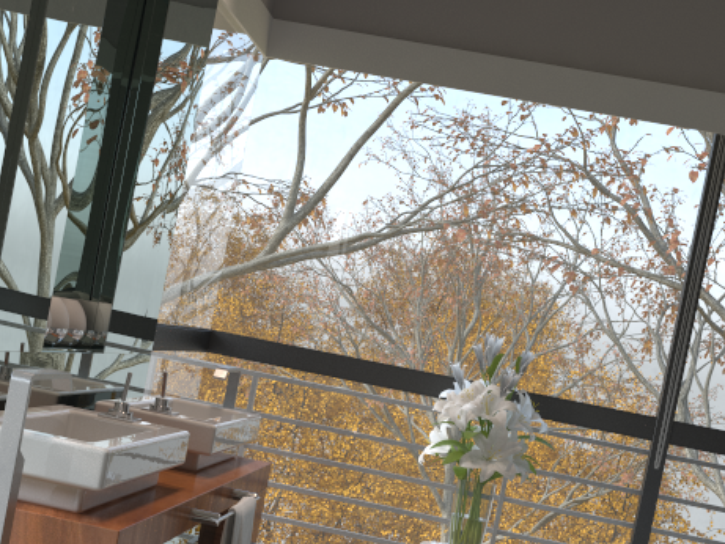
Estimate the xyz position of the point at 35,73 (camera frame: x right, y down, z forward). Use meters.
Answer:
(-0.72, -0.43, 3.07)

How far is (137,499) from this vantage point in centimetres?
316

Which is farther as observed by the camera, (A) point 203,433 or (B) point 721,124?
(B) point 721,124

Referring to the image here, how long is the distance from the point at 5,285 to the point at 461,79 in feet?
9.11

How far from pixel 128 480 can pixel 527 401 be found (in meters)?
2.32

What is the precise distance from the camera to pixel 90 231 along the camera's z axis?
13.1ft

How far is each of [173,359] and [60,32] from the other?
5.04 metres

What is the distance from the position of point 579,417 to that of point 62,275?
7.49ft

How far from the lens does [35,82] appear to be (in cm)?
308

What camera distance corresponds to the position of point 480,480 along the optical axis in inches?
188

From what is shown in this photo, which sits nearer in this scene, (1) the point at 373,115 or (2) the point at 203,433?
(2) the point at 203,433

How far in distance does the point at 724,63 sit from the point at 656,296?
18.0 metres

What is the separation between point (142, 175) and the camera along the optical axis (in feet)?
13.3

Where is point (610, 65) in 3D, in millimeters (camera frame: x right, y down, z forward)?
(947, -784, 5457)

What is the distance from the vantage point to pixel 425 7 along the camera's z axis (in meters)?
5.54

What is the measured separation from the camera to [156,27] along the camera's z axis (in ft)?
13.2

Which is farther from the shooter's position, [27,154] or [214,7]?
[214,7]

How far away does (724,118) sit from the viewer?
539 centimetres

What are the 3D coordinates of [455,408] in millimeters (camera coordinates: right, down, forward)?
(323, 476, 4864)

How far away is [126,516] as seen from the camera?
289 centimetres

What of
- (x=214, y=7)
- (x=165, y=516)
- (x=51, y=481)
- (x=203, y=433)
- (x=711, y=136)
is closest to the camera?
(x=51, y=481)

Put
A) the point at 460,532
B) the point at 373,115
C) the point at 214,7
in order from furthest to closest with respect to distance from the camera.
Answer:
the point at 373,115 > the point at 460,532 > the point at 214,7

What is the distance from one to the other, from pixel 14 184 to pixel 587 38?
2.99 m
